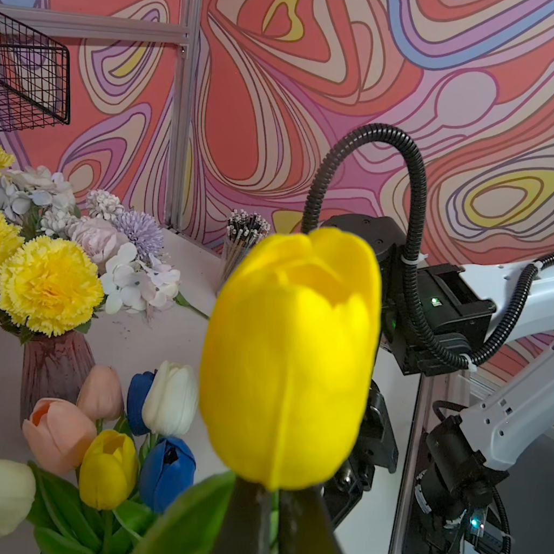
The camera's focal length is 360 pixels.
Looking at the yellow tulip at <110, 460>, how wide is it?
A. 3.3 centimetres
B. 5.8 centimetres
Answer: A
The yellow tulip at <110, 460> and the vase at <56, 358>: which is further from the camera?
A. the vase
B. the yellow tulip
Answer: A
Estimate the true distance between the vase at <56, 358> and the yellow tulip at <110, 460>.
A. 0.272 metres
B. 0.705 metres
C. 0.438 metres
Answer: A
